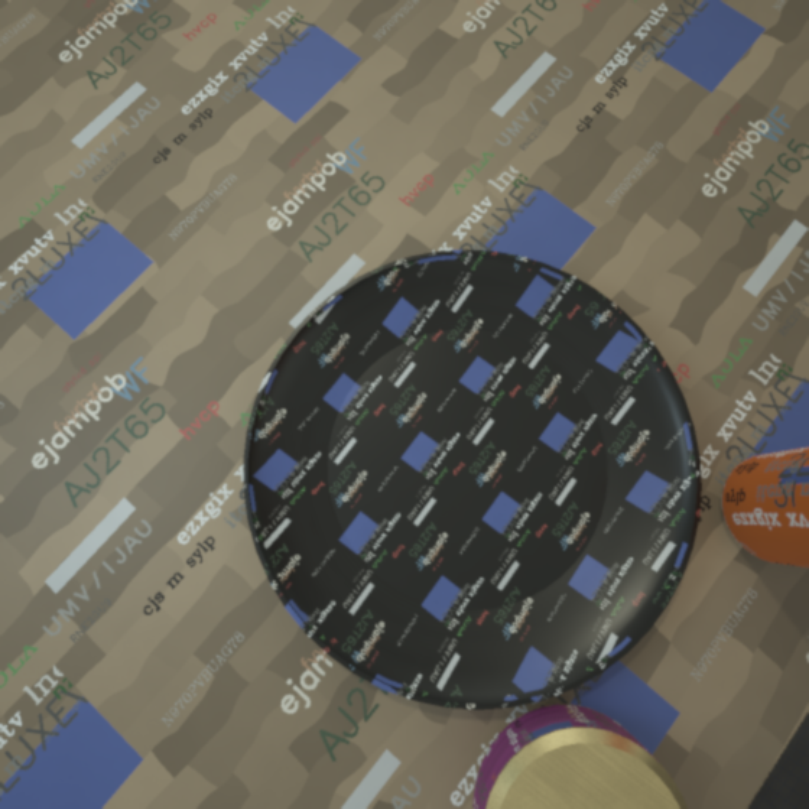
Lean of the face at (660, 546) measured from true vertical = 63 degrees
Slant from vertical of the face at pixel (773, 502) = 0 degrees
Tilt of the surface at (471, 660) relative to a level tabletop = 22 degrees
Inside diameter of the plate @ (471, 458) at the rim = 21 centimetres
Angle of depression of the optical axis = 78 degrees
